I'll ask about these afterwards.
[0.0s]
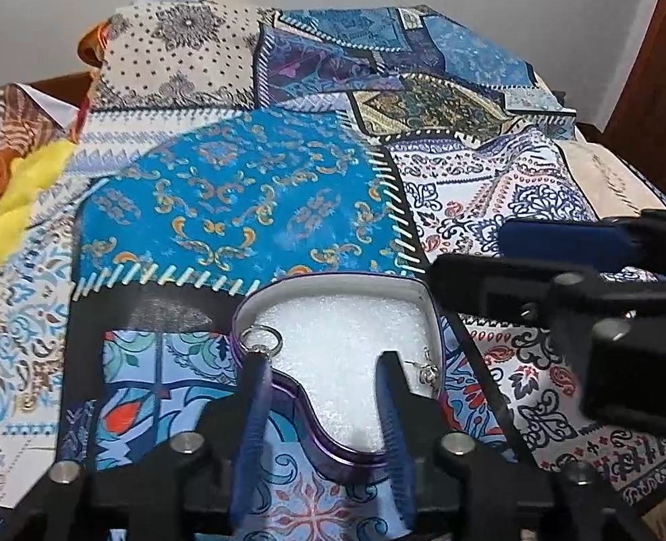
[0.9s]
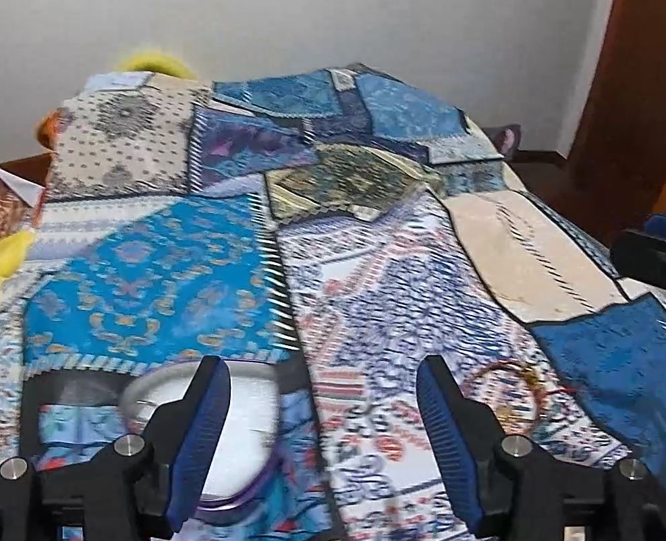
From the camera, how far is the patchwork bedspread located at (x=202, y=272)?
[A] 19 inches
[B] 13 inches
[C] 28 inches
[B]
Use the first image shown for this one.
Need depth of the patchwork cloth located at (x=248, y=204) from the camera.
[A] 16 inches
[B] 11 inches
[B]
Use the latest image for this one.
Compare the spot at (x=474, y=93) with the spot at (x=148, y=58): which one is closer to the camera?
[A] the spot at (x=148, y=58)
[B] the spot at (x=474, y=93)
[A]
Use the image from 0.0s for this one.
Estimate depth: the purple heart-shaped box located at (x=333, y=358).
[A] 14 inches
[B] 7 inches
[B]
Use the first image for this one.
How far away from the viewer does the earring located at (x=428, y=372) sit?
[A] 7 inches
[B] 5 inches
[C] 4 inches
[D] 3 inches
[A]
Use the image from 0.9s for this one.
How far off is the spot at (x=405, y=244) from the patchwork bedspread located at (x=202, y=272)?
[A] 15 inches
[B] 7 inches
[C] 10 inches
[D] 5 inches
[B]
